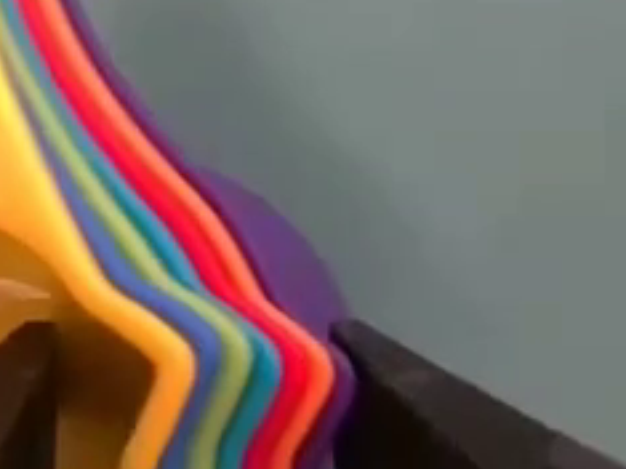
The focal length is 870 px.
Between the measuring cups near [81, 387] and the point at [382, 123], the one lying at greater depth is the point at [382, 123].
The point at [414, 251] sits 13.1 cm from the camera.
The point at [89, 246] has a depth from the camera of 8.0 cm.
